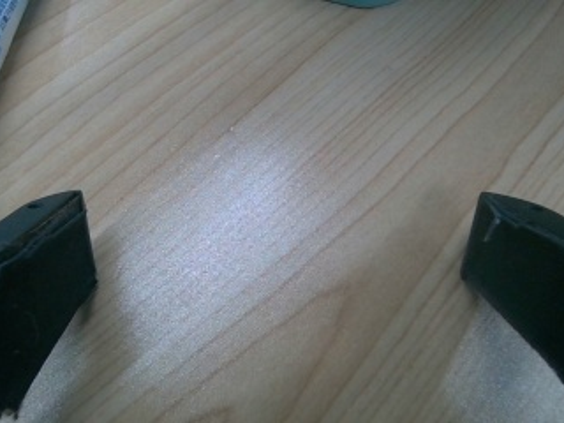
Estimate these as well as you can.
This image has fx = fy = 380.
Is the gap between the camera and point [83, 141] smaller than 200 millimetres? Yes
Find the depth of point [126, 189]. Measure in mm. 102 millimetres, roughly.
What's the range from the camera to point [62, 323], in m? It's about 0.071 metres away.
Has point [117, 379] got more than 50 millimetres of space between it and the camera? Yes
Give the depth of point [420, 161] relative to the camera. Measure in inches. The camera is 4.5 inches from point [420, 161].
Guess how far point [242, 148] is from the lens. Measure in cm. The depth is 11.0 centimetres.
